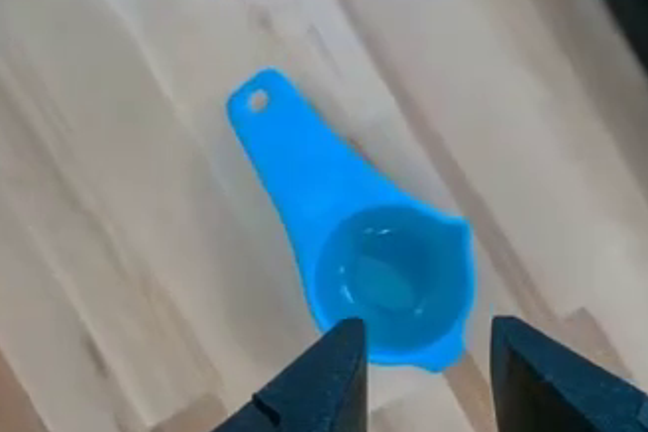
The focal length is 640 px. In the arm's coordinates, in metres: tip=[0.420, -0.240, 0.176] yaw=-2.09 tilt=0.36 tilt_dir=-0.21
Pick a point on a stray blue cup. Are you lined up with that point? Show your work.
Stray blue cup: pixel (383, 250)
Spot straight below the gripper: (443, 274)
Gap right in the image ≈ -0.026 m
Gap up in the image ≈ 0.008 m
Image right, in the arm's axes = (cos(yaw), sin(yaw)) = (cos(-2.09), sin(-2.09)) = (-0.496, -0.868)
Image up, in the arm's axes = (-sin(yaw), cos(yaw)) = (0.868, -0.496)
Move = gap right · image right + gap up · image up = -0.026 · (-0.496, -0.868) + 0.008 · (0.868, -0.496) = (0.020, 0.019) m
Target = tip + move = (0.420, -0.240) + (0.020, 0.019) = (0.440, -0.221) m
Distance to move = √(0.020² + 0.019²) = 0.028 m
Lined up (within 0.02 m)? 0.028 ≥ 0.02, so no
